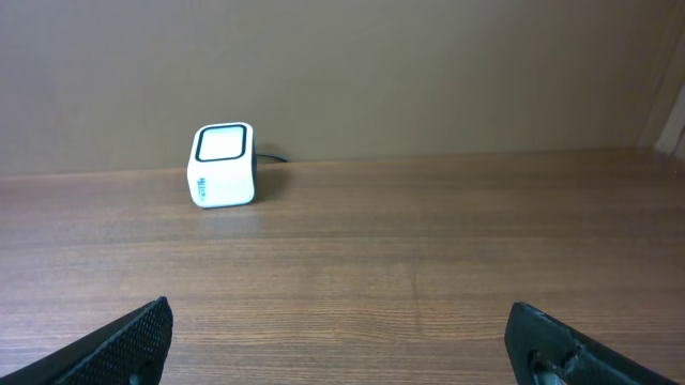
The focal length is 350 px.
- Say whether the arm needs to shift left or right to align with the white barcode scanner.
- Left
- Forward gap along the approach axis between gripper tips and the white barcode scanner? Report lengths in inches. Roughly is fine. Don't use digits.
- Fifteen inches
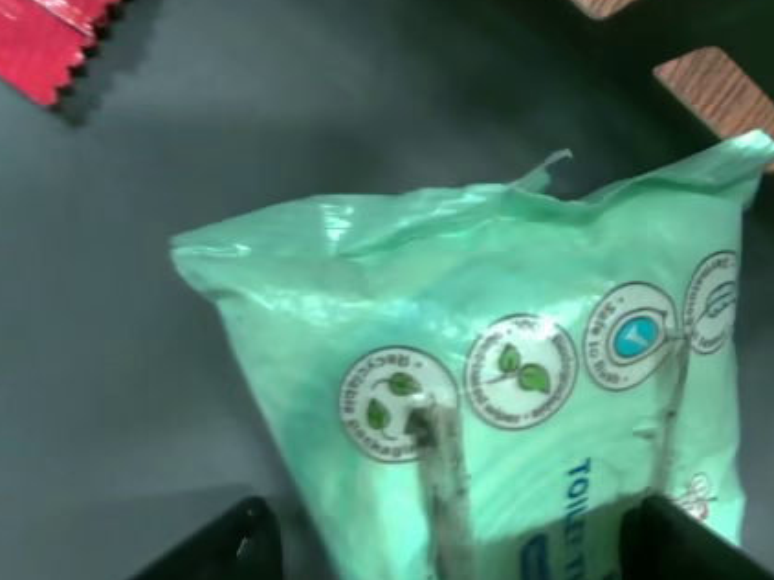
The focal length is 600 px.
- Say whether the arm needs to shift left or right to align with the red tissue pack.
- Left
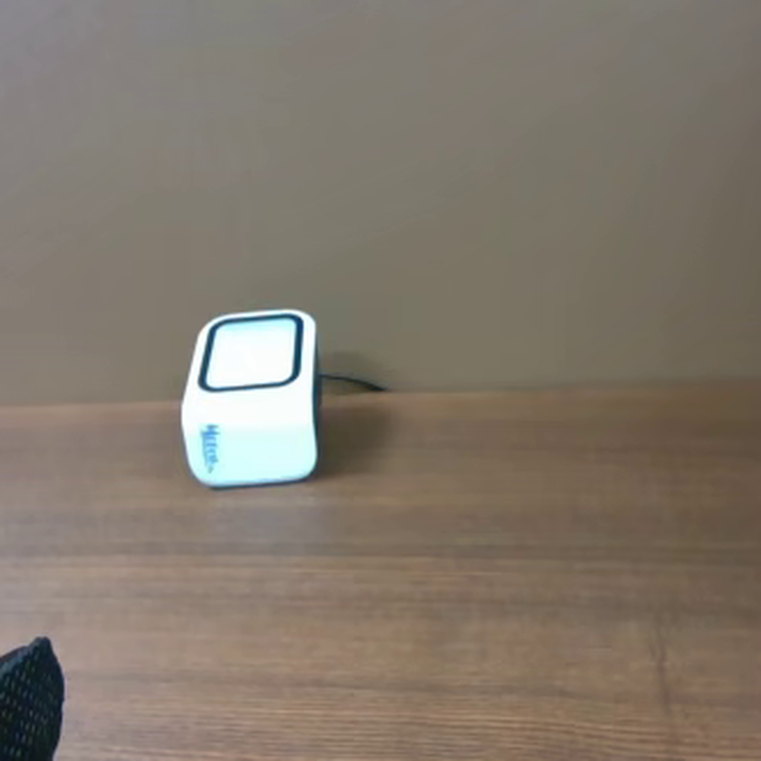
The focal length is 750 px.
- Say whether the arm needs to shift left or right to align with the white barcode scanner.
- Left
